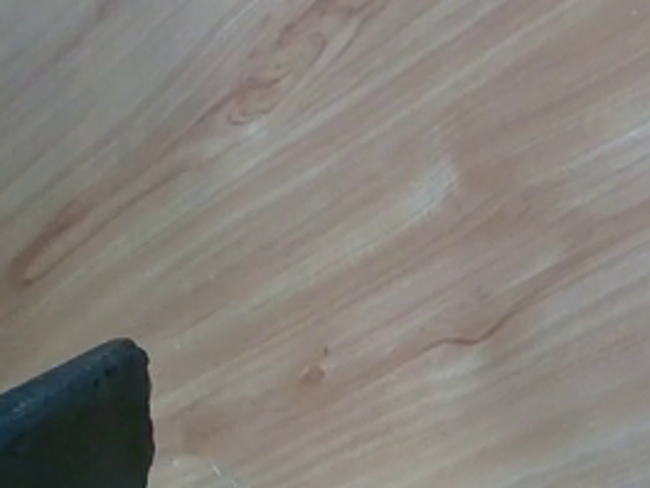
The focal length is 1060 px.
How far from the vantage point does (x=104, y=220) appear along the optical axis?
402mm

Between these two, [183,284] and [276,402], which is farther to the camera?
[183,284]

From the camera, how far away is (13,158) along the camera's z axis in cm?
45.6

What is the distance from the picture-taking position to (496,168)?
28.1 centimetres

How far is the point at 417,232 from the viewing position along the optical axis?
29.7cm

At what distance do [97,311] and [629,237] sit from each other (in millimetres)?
213

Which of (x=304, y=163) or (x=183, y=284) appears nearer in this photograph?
(x=304, y=163)

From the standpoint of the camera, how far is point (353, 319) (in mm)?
308

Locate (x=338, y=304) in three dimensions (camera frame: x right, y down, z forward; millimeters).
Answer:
(5, 18, 312)

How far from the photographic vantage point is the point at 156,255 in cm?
37.8

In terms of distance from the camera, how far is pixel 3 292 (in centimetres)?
44.0

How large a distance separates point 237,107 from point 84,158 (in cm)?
8.5

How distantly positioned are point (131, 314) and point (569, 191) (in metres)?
0.177

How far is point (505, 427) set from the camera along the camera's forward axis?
0.264m

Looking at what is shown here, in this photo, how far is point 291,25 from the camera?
35.1 centimetres

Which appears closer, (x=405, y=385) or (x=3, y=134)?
(x=405, y=385)

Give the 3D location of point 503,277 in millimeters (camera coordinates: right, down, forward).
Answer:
(47, 9, 273)

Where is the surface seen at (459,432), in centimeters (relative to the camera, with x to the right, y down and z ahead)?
(3.5, 4.9, 27.4)

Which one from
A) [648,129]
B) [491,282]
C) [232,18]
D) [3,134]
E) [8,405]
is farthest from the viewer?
[3,134]

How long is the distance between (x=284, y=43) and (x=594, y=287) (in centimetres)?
14.7

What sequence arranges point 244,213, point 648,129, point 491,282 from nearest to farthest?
point 648,129, point 491,282, point 244,213

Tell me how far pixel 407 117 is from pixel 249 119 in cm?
6.9

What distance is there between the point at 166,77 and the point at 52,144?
6.9 cm
